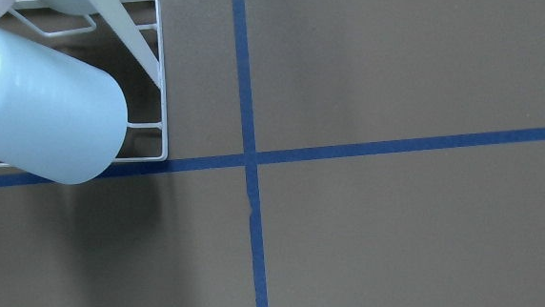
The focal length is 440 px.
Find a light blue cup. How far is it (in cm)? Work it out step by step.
Position in the image: (31, 105)
Edge pixels: (2, 161), (46, 46)
Span in the image = sqrt((46 - 2)^2 + (161 - 46)^2) = 123 px
Physical span: about 6.3 cm
Distance from the camera = focal length * physical span / span in the image = 440 * 6.3 / 123 = 22.5 cm
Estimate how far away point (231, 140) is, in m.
0.35
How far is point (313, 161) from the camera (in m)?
0.35
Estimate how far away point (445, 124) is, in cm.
35.2
